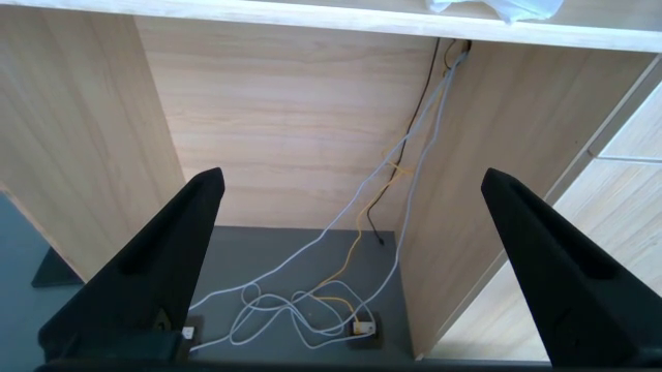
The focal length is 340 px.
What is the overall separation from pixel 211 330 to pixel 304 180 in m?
0.518

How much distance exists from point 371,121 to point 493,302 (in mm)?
518

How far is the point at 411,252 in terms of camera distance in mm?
1073

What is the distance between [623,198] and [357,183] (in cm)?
70.6

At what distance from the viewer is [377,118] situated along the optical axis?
0.927 metres

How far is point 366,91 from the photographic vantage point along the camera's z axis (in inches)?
34.30

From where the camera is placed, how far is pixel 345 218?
121.0 centimetres

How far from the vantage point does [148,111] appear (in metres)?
0.825

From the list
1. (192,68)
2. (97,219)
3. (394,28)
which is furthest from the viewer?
(192,68)

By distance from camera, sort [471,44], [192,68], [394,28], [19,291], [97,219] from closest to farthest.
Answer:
[394,28] → [97,219] → [471,44] → [192,68] → [19,291]

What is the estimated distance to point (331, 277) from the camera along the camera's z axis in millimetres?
1138

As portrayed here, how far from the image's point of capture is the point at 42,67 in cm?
51.8

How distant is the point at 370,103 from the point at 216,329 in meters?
0.774

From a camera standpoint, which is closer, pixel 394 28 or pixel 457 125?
pixel 394 28

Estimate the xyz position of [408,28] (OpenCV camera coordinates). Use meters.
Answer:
(0.065, -0.143, 0.299)

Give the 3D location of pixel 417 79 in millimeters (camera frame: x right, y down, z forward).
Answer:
(206, -280, 846)

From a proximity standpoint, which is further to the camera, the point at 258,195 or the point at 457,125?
the point at 258,195

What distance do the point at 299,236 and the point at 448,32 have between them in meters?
0.993

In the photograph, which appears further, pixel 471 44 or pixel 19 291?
pixel 19 291

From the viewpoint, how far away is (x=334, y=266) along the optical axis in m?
1.166

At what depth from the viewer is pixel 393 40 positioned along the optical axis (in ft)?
2.570

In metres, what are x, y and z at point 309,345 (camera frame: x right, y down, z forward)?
(-0.065, 0.437, 1.014)

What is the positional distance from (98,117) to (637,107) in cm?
80.6
